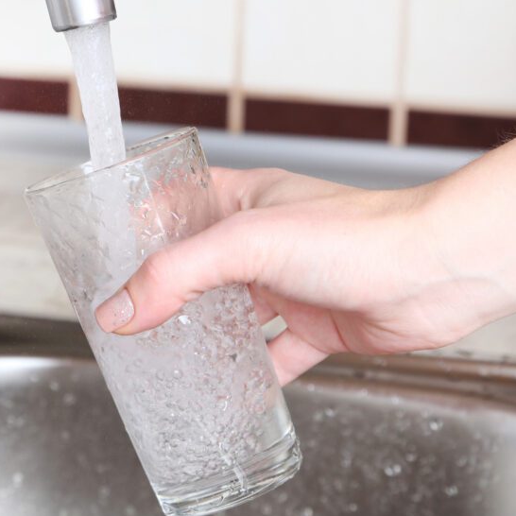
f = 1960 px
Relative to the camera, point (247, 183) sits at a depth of 0.840 m.
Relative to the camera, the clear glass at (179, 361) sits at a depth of 0.730 m.
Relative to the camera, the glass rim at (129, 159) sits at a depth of 0.703 m.
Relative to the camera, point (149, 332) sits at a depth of 0.723 m.
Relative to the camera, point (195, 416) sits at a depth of 0.736 m.
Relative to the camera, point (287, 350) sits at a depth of 0.863 m.
